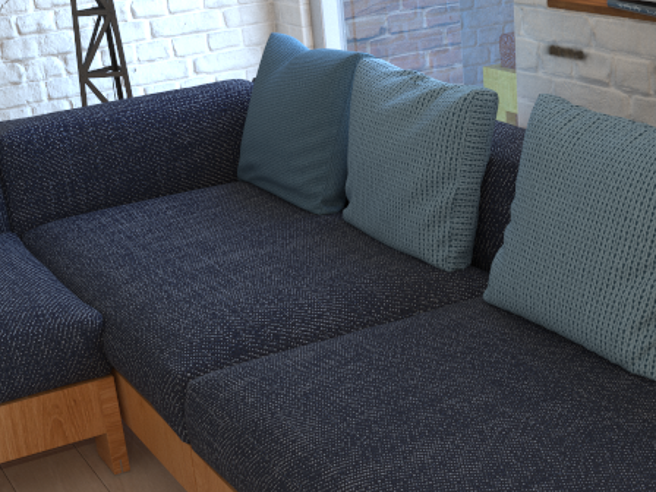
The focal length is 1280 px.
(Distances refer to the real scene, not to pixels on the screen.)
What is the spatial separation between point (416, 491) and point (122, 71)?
8.40ft

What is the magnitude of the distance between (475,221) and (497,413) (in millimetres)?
797

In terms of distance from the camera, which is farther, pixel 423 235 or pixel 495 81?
pixel 495 81

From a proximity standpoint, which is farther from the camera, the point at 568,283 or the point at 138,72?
the point at 138,72

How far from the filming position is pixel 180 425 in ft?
7.98

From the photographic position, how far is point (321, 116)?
3.19 metres

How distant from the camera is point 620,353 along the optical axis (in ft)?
6.86

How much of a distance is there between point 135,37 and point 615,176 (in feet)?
8.86

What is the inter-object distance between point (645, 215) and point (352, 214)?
42.0 inches

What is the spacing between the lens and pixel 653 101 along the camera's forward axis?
2.63 meters

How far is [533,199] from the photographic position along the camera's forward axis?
2.33 metres

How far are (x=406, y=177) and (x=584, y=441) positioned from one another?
3.34 ft

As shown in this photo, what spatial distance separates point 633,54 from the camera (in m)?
2.66

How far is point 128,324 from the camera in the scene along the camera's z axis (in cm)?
269

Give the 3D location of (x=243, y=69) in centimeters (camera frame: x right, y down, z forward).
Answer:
(-30, -63, 472)

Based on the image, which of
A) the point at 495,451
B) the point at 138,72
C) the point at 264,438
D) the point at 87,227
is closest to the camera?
the point at 495,451

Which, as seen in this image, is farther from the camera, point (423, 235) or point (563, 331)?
point (423, 235)

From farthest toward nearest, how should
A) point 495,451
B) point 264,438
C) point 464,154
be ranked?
point 464,154
point 264,438
point 495,451

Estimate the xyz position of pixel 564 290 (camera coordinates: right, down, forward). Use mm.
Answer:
(411, 78, 2207)

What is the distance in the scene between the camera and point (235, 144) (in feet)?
12.0

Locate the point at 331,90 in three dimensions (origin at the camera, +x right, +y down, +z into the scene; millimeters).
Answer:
(11, -375, 3175)

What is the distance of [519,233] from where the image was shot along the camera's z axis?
2.36 meters

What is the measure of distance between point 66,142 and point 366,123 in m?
0.93
